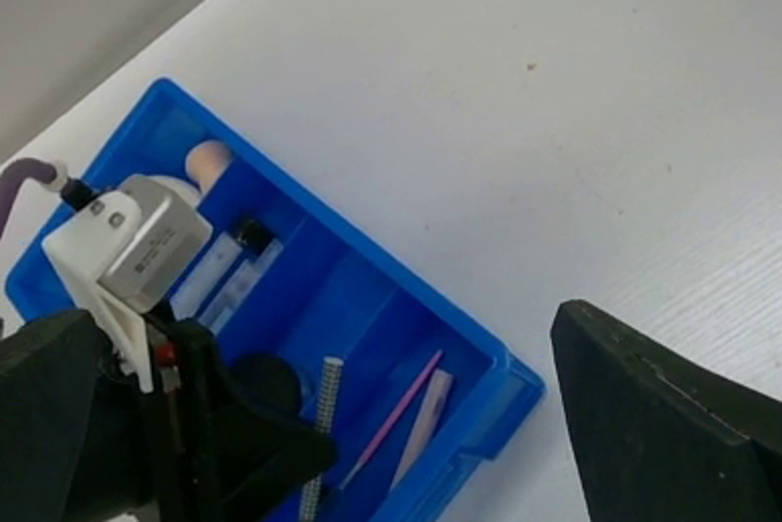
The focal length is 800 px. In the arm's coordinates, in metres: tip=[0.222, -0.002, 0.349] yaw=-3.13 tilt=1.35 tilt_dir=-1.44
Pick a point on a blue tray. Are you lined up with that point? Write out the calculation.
Blue tray: at (332, 294)
Going straight down, the gripper lands at: (648, 493)
Error right in the image: about -0.179 m
Error up in the image: about 0.137 m
Image right, in the arm's axes = (cos(yaw), sin(yaw)) = (cos(-3.13), sin(-3.13)) = (-1.000, -0.012)
Image up, in the arm's axes = (-sin(yaw), cos(yaw)) = (0.012, -1.000)
Move = error right * image right + error up * image up = -0.179 * (-1.000, -0.012) + 0.137 * (0.012, -1.000) = (0.181, -0.135) m
Goal = tip + move = (0.222, -0.002) + (0.181, -0.135) = (0.403, -0.137) m
Length of the move = sqrt(0.181^2 + (-0.135)^2) = 0.226 m
Lined up (within 0.02 m)? 0.226 >= 0.02, so no
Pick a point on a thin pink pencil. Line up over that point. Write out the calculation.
Thin pink pencil: at (391, 423)
Going straight down, the gripper lands at: (648, 493)
Error right in the image: about -0.140 m
Error up in the image: about 0.049 m
Image right, in the arm's axes = (cos(yaw), sin(yaw)) = (cos(-3.13), sin(-3.13)) = (-1.000, -0.012)
Image up, in the arm's axes = (-sin(yaw), cos(yaw)) = (0.012, -1.000)
Move = error right * image right + error up * image up = -0.140 * (-1.000, -0.012) + 0.049 * (0.012, -1.000) = (0.141, -0.047) m
Goal = tip + move = (0.222, -0.002) + (0.141, -0.047) = (0.363, -0.049) m
Length of the move = sqrt(0.141^2 + (-0.047)^2) = 0.149 m
Lined up before the move (within 0.02 m)? 0.149 >= 0.02, so no
